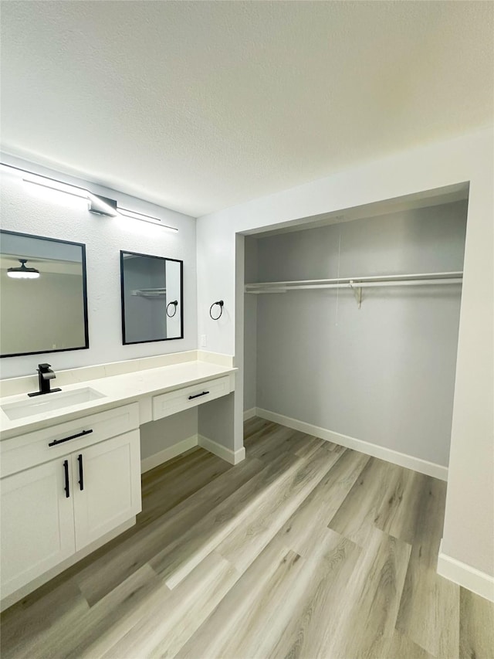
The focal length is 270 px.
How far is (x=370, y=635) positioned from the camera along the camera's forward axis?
4.09 feet

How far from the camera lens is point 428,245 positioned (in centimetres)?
234

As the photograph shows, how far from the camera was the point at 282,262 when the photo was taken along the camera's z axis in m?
3.29

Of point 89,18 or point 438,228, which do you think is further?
point 438,228

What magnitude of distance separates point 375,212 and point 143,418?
263 centimetres

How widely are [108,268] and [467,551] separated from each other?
2.94 m

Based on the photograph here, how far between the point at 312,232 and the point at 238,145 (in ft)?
5.48

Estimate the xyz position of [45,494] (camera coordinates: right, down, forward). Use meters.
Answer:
(-1.04, 0.85, 1.40)

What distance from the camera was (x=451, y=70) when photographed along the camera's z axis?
105cm

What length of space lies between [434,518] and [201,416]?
2081 mm

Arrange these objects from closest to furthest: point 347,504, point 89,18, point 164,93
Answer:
1. point 89,18
2. point 164,93
3. point 347,504

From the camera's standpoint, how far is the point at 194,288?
2.84m

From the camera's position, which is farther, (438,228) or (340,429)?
(340,429)

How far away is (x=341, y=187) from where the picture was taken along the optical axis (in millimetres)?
1868

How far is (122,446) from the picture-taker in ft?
5.57

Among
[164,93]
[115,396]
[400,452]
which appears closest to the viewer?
[164,93]

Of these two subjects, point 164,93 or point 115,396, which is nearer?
point 164,93

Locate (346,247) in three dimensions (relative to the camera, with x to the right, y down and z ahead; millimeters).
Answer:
(1020, -842, 2791)

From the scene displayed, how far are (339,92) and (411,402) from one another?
2.41m

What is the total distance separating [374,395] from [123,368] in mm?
2356

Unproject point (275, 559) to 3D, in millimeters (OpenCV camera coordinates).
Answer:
(168, 1370, 1616)

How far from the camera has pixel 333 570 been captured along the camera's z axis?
1.55 m

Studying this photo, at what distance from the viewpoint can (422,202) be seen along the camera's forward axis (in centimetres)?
223
